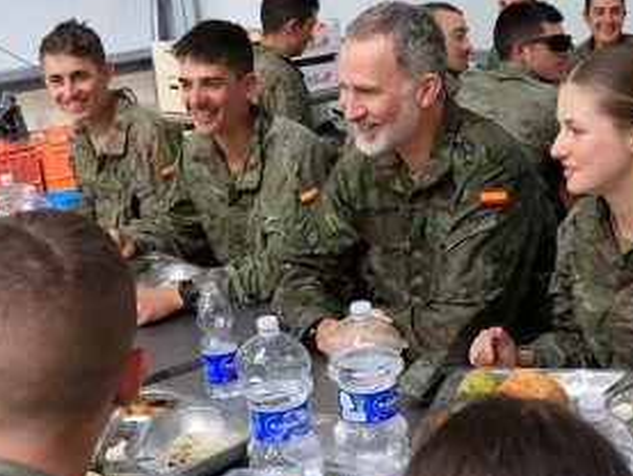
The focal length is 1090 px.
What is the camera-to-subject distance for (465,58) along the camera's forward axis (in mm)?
6681

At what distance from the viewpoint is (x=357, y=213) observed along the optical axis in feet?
11.2

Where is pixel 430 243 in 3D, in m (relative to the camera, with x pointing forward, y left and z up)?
(3.26, -0.34, -0.02)

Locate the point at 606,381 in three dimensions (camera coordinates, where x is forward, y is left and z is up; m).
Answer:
(2.37, -0.65, -0.32)

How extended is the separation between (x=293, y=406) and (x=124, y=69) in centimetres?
694

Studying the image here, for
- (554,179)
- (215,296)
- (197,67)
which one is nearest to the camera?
(215,296)

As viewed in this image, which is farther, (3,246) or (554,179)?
(554,179)

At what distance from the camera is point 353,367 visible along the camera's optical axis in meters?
2.68

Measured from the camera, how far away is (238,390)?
2.70 metres

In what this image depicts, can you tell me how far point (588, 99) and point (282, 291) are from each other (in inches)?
44.1

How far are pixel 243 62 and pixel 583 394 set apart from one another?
6.89ft

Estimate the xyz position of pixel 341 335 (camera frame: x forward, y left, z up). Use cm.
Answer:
(284, -7, -25)

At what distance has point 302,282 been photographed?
329 centimetres

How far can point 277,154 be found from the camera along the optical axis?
3.95m

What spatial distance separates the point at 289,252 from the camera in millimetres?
3418

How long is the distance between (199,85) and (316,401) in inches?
66.6

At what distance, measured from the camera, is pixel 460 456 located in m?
1.01

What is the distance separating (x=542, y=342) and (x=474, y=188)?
0.62 m

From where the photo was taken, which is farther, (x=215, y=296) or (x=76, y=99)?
(x=76, y=99)

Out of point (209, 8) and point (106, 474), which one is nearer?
point (106, 474)

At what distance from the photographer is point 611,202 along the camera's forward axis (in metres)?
2.64

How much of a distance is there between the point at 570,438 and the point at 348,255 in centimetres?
240

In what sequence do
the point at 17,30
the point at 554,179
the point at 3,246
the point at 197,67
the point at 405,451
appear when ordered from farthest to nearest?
the point at 17,30
the point at 554,179
the point at 197,67
the point at 405,451
the point at 3,246
